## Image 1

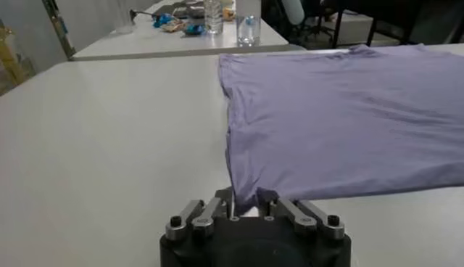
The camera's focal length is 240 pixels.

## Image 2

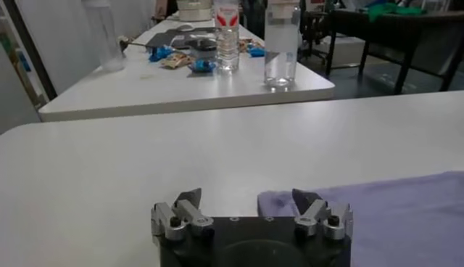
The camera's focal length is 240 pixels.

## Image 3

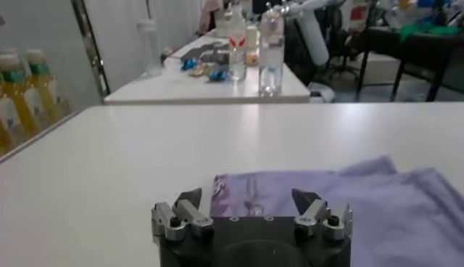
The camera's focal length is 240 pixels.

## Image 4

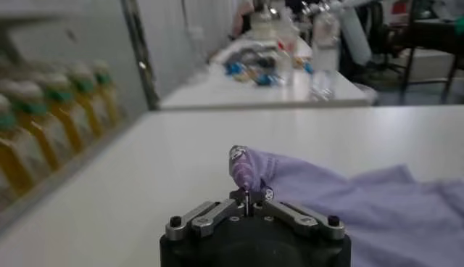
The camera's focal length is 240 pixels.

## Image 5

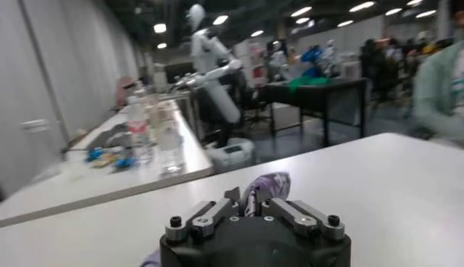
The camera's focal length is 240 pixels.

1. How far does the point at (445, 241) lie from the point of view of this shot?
335 mm
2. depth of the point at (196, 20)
2116 mm
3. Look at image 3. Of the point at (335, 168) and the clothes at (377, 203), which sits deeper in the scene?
The point at (335, 168)
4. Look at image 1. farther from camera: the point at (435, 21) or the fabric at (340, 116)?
The point at (435, 21)
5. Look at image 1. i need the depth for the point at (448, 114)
329 mm
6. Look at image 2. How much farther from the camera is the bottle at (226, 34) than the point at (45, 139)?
225 mm
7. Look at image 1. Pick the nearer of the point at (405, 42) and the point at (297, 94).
The point at (297, 94)
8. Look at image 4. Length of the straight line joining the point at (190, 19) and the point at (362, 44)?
1966 mm
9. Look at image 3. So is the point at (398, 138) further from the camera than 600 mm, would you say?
No
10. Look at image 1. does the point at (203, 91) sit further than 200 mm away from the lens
Yes
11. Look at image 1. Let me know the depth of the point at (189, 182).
245 mm
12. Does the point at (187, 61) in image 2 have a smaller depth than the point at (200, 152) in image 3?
No
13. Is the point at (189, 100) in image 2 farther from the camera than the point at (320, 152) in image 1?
Yes
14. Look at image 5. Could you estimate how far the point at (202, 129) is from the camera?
2589 mm
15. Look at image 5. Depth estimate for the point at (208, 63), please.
2125 mm
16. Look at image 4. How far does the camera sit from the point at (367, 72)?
3489 mm
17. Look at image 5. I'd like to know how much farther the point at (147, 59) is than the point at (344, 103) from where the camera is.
3436 mm
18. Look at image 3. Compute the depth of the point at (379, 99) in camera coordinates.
2781 mm
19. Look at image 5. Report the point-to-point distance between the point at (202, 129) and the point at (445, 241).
2354 mm
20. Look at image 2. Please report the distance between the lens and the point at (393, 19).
1861 mm
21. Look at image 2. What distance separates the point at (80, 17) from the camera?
2020 mm
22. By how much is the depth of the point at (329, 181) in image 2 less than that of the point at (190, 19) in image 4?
2638 mm
